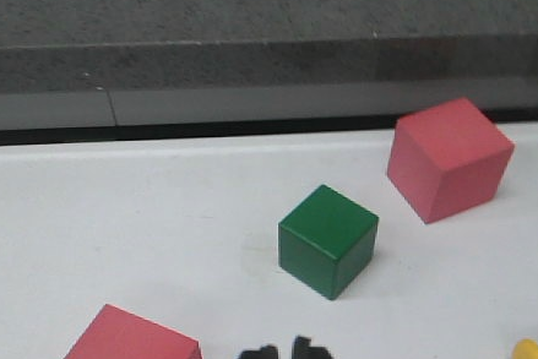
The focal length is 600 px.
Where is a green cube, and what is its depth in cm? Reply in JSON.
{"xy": [326, 235], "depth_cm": 38.9}
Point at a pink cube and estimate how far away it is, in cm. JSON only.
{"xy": [449, 152], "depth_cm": 41.9}
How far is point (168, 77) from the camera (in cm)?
46.2
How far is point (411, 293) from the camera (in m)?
0.420
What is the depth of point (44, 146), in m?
0.512
